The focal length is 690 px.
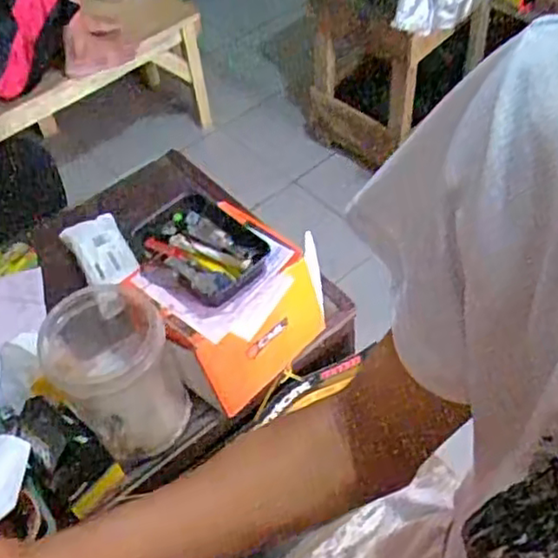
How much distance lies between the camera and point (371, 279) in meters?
1.945

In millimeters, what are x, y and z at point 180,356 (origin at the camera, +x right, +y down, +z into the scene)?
(-130, 101, 906)

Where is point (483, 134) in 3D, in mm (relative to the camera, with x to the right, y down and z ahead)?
(87, -61, 292)

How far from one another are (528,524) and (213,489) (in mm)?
199

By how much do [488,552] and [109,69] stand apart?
1.928 metres

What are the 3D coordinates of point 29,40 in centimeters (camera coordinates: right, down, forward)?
(-68.5, -65.4, 188.9)

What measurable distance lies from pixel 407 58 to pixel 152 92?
0.864 meters

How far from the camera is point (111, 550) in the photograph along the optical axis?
1.417 feet

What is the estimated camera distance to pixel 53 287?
112.5 cm

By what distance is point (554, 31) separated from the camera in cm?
28.6

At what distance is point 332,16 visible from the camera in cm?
196.9

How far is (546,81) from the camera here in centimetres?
27.5

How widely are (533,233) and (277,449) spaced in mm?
256

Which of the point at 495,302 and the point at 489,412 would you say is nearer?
the point at 495,302

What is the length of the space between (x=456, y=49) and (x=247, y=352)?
4.350ft

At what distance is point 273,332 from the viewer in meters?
0.920

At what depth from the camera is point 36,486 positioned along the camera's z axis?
79.4 centimetres

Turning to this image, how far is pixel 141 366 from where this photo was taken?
77.6 centimetres

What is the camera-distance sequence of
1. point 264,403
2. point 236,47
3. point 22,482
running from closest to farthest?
point 22,482 → point 264,403 → point 236,47

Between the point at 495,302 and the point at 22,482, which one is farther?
the point at 22,482

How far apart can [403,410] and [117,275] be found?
694 millimetres

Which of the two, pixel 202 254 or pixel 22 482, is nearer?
pixel 22 482

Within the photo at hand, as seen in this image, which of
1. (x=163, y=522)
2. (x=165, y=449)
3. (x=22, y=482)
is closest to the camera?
(x=163, y=522)
